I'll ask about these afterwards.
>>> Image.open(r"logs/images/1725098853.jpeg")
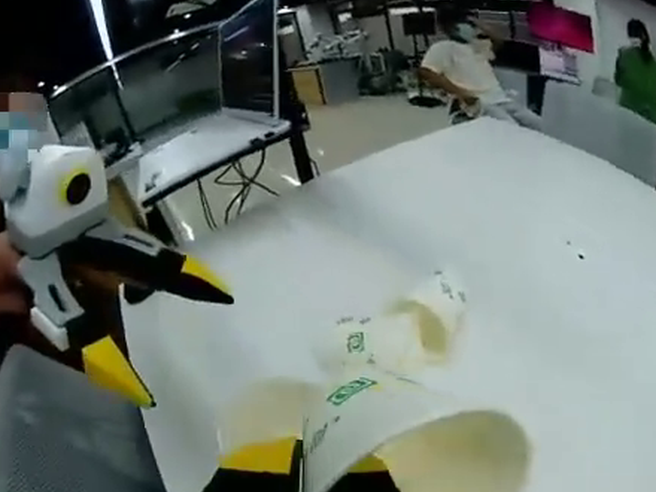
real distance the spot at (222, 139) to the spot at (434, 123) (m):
3.13
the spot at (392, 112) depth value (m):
3.64
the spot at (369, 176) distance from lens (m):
0.63
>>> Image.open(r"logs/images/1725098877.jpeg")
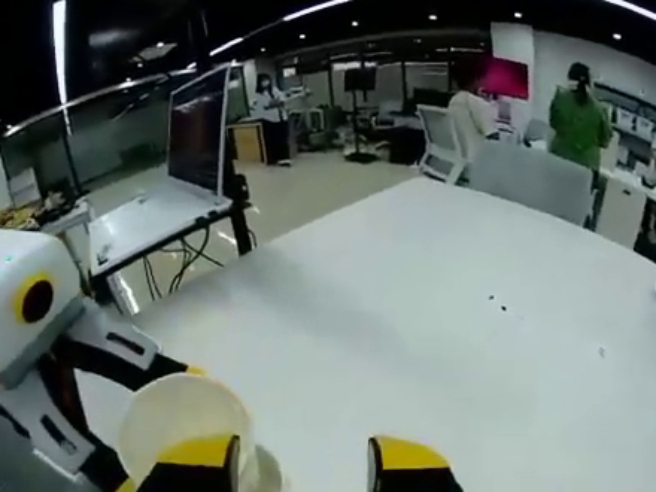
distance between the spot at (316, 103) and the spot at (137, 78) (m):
3.36
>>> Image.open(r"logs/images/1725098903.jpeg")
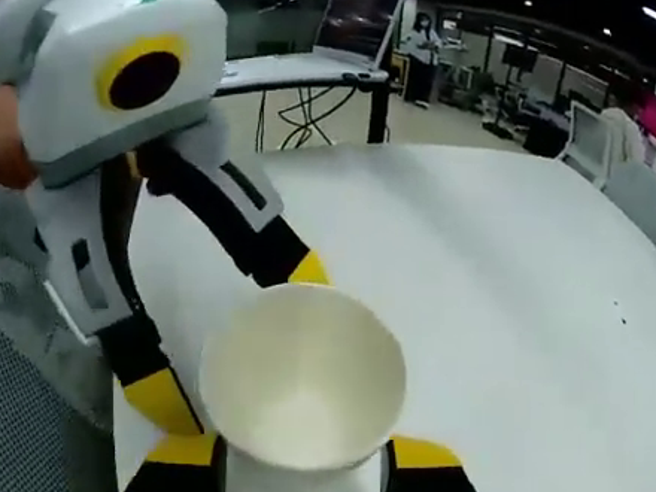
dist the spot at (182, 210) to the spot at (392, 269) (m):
0.27
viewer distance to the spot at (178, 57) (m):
0.07
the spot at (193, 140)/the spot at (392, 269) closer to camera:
spot at (193, 140)
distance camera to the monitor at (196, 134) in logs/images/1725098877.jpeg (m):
0.55
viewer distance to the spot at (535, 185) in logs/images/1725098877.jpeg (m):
0.87
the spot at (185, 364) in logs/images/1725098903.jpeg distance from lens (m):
0.21
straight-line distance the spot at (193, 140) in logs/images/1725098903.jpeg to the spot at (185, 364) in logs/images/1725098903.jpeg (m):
0.17
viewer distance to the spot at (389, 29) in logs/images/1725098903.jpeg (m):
0.36
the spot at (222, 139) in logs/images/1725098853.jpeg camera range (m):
0.51
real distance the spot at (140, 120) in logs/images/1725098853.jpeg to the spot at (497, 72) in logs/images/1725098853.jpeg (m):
5.61
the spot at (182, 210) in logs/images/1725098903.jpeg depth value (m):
0.37
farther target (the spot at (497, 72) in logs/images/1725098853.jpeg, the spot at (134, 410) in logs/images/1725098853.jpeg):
spot at (497, 72) in logs/images/1725098853.jpeg
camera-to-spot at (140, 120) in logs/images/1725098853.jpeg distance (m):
4.61
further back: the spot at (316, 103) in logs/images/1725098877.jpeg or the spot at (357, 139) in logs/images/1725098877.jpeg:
spot at (316, 103) in logs/images/1725098877.jpeg
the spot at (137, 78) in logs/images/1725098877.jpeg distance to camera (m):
4.34
